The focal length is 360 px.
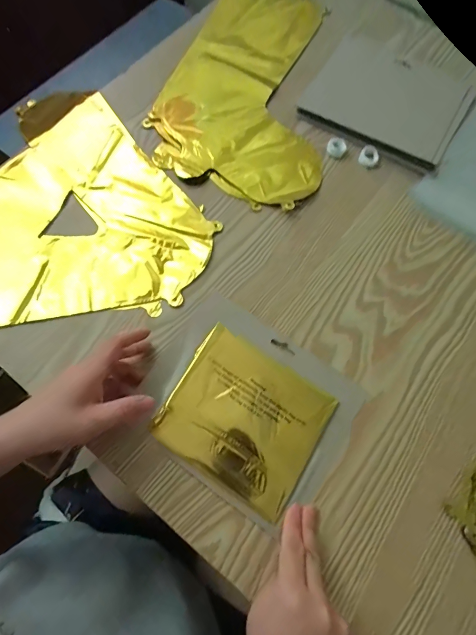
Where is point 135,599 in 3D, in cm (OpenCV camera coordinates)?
(-8.8, 24.1, 30.6)

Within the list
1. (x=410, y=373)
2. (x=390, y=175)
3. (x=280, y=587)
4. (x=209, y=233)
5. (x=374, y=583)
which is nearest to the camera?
(x=280, y=587)

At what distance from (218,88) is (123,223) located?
257 millimetres

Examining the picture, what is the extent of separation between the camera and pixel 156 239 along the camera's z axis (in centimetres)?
42.9

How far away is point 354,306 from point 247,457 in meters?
0.20

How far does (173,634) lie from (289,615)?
11.0cm

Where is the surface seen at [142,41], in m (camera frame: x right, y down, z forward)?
(-0.175, -0.502, 0.664)

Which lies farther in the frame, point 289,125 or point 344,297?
point 289,125

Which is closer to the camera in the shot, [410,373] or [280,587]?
[280,587]

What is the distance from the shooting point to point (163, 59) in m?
0.55

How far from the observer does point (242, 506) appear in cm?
32.5

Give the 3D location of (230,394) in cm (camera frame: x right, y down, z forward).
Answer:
(-0.8, 7.5, 35.5)

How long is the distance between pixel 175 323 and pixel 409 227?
0.31 meters

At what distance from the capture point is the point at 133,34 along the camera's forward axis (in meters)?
0.64

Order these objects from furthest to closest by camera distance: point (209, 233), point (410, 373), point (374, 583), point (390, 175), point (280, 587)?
1. point (390, 175)
2. point (209, 233)
3. point (410, 373)
4. point (374, 583)
5. point (280, 587)

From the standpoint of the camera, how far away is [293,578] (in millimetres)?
268

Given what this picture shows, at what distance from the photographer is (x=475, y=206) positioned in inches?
18.22

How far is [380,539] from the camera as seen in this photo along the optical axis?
324 millimetres

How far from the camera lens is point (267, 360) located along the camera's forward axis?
375mm

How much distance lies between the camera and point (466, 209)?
0.46 meters

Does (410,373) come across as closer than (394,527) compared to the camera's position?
No

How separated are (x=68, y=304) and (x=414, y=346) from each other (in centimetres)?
37.7

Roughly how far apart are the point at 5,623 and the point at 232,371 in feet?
0.79
